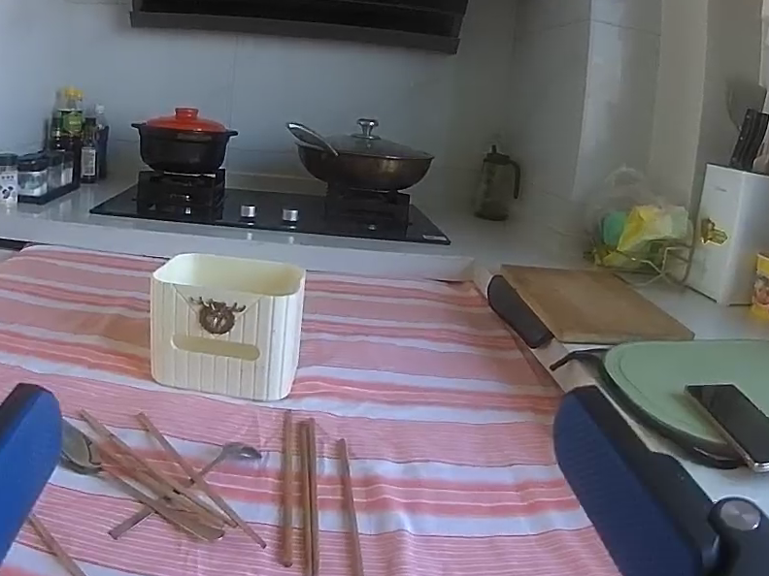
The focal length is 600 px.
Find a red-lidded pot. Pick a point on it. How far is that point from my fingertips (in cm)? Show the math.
Where the fingertips would meet: at (310, 374), depth ≈ 12.9 cm
Red-lidded pot: at (183, 141), depth ≈ 131.6 cm
Ahead = object depth - fingertip depth = 131.6 - 12.9 = 118.7 cm
Right of the fingertips ≈ -27.5 cm
Down from the fingertips ≈ -19.1 cm
Straight-line distance = √(ahead² + right² + down²) = √(118.7² + (-27.5)² + (-19.1)²) = 123.3 cm
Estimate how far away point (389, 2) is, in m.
1.461
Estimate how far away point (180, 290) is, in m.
0.621
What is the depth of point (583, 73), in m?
1.159
